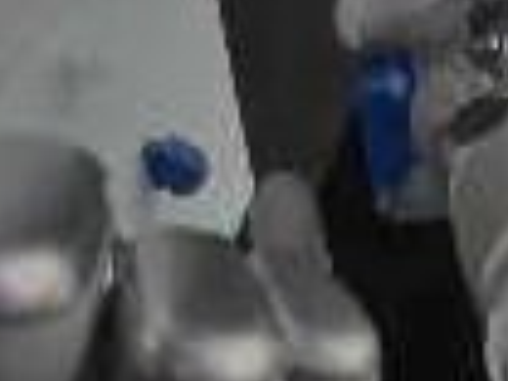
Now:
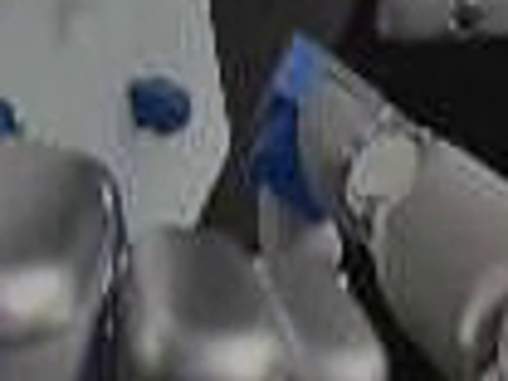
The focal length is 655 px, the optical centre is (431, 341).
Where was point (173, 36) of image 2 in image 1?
[189, 93]
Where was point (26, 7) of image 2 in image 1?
[27, 82]
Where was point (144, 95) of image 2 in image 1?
[157, 156]
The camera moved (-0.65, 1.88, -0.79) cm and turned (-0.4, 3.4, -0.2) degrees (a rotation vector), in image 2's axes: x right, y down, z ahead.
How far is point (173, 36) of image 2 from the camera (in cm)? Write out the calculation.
In image 1: (189, 93)
Lens distortion: too large to triangulate
Depth ≈ 27.2 cm
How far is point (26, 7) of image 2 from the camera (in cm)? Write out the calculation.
In image 1: (27, 82)
Lens distortion: too large to triangulate
Depth ≈ 17.2 cm
